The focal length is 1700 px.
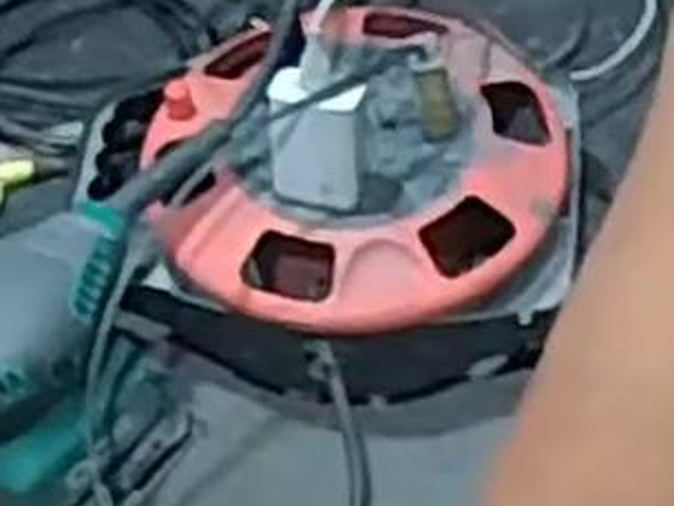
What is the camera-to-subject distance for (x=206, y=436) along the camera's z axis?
82.5 centimetres

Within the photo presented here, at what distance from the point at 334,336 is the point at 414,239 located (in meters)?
0.058

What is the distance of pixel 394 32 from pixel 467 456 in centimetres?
22.9

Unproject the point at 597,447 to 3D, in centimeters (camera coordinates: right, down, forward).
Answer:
(7.5, 5.6, 49.7)

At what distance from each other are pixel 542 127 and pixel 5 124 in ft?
0.979

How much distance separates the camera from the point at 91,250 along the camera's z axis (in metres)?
0.741

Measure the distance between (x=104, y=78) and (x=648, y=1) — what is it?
317 millimetres

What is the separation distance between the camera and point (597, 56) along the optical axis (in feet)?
3.212

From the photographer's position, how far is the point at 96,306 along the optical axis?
743mm

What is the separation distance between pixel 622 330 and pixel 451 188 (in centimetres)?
31.9

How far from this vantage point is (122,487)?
0.802 metres

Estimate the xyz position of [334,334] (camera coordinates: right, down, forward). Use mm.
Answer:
(-1, 38, 788)

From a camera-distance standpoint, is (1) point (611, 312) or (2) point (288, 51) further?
(2) point (288, 51)

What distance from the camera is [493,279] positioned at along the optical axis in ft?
2.591

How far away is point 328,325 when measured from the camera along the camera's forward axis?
781 mm

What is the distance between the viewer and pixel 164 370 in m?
0.861

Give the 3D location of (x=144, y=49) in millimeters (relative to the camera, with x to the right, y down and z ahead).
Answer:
(-112, -118, 987)

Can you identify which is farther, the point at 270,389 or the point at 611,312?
the point at 270,389

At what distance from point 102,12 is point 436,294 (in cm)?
34.4

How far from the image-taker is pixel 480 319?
792mm

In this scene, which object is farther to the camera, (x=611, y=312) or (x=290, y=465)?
(x=290, y=465)
